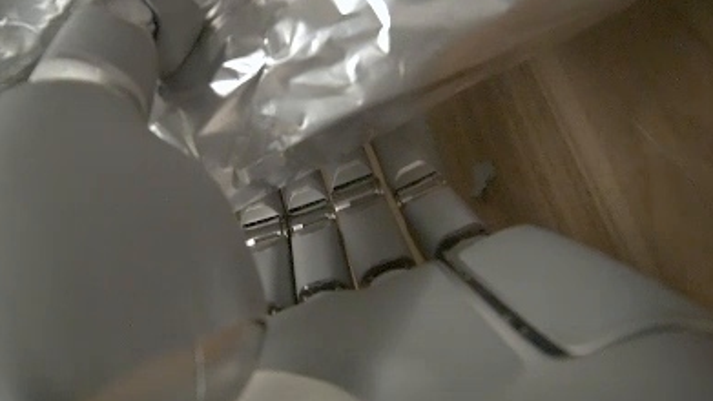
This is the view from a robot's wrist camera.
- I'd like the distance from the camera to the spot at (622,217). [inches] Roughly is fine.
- 7 inches
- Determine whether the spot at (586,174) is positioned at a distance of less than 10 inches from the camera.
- yes
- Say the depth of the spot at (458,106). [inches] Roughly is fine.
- 10 inches
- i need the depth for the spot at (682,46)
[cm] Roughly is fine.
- 17 centimeters
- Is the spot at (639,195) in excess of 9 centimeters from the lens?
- yes
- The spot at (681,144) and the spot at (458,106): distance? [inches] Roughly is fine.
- 4 inches
